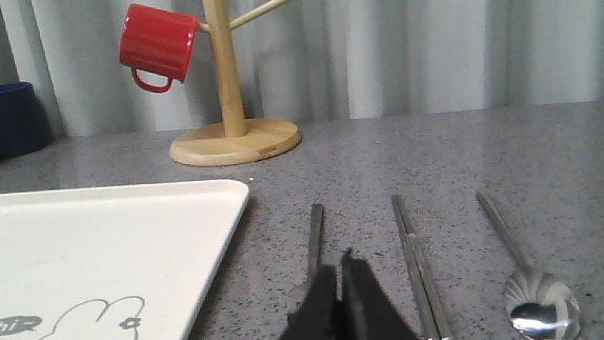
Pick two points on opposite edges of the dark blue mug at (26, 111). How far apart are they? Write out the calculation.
Physical span ≈ 8.7 cm
Endpoints: (26, 82), (26, 153)
Span in the image = 153 − 82 = 71 px
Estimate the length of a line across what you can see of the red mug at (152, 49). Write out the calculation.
Physical span ≈ 6.8 cm
Endpoints: (120, 42), (189, 57)
Span in the image = √((189 − 120)² + (57 − 42)²) = 71 px
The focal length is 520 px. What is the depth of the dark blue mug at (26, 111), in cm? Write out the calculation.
Distance from the camera = focal length × physical span / span in the image = 520 × 8.7 / 71 = 63.7 cm
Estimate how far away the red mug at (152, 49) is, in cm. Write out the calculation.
Distance from the camera = focal length × physical span / span in the image = 520 × 6.8 / 71 = 49.8 cm
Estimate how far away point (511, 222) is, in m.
0.38
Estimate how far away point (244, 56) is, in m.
0.66
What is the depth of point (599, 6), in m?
0.62
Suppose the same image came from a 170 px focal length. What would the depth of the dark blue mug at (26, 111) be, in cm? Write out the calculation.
Distance from the camera = focal length × physical span / span in the image = 170 × 8.7 / 71 = 20.8 cm
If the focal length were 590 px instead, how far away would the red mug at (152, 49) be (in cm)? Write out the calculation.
Distance from the camera = focal length × physical span / span in the image = 590 × 6.8 / 71 = 56.5 cm
